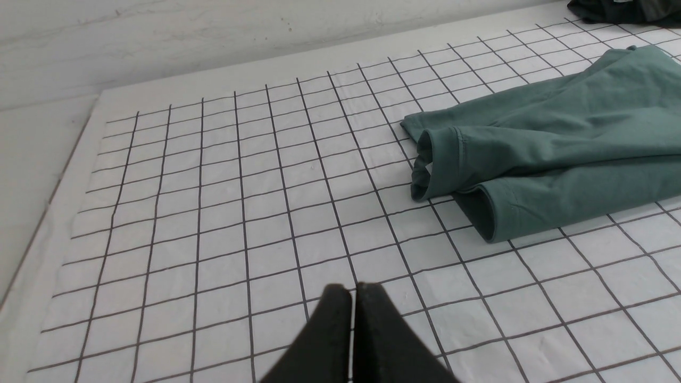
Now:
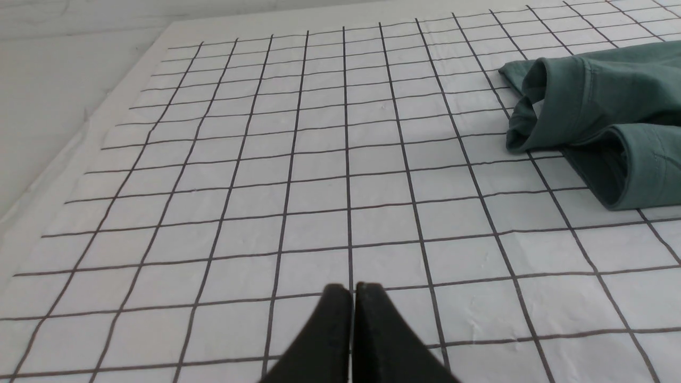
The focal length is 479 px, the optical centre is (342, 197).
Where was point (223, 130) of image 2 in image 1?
[178, 205]
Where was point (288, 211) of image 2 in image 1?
[250, 277]
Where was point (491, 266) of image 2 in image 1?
[409, 302]
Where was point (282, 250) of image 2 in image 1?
[251, 313]
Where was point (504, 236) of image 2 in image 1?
[416, 276]
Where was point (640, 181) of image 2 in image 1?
[503, 224]
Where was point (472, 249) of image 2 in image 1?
[395, 290]
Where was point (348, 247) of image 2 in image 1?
[303, 302]
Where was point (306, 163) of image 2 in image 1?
[257, 230]
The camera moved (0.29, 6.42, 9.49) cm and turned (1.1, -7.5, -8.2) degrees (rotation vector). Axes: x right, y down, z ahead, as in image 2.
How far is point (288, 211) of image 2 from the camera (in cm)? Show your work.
In image 1: (250, 277)
Lens distortion: small
With the camera's turn undone = (250, 277) rotated by (-1.1, 7.5, 8.2) degrees = (302, 276)
Shift in y = 276 - 211 = 65 px
Pixels from centre = 276 - 197 = 79 px
Depth = (focal length * move down - pixels from centre * move ahead) / shift = (479 * 6.42 - 79 * 9.49) / 65 = (3075.18 - 749.71) / 65 = 2325.47 / 65 = 35.8 cm
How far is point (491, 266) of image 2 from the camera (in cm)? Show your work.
In image 1: (409, 302)
Lens distortion: small
With the camera's turn undone = (409, 302) rotated by (-1.1, 7.5, 8.2) degrees = (458, 328)
Shift in y = 328 - 266 = 62 px
Pixels from centre = 328 - 197 = 131 px
Depth = (focal length * move down - pixels from centre * move ahead) / shift = (479 * 6.42 - 131 * 9.49) / 62 = (3075.18 - 1243.19) / 62 = 1831.99 / 62 = 29.5 cm
